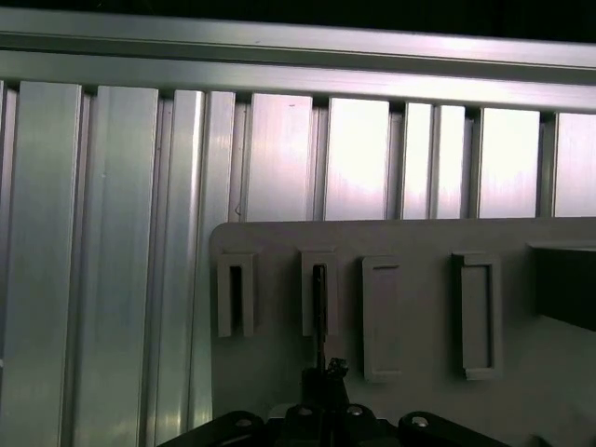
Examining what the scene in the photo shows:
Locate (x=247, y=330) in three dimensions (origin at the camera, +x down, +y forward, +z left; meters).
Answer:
(0.044, 0.160, 0.022)

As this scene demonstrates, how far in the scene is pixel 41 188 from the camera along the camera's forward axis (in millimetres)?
184

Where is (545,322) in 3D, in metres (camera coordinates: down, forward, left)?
(0.048, 0.184, -0.125)

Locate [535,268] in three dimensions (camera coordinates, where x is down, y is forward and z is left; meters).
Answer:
(0.021, 0.184, -0.120)

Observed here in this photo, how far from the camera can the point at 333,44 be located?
0.187 m

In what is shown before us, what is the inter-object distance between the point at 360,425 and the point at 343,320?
7.7cm

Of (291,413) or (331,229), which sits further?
(331,229)

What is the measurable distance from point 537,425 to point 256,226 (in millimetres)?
172

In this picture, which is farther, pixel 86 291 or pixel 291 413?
pixel 86 291

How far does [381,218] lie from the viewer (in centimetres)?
18.8

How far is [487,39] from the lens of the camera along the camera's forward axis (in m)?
0.189

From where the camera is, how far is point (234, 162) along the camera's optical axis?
0.189 metres

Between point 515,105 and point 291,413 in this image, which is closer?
point 291,413

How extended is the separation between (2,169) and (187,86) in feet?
0.337

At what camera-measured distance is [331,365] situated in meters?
0.152

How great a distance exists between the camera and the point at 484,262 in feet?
0.569

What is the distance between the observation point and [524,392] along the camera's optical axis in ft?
0.600

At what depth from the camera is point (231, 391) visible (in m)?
0.180

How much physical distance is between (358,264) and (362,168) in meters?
0.049

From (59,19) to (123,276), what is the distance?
0.439 ft

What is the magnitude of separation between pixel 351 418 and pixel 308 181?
0.114 m
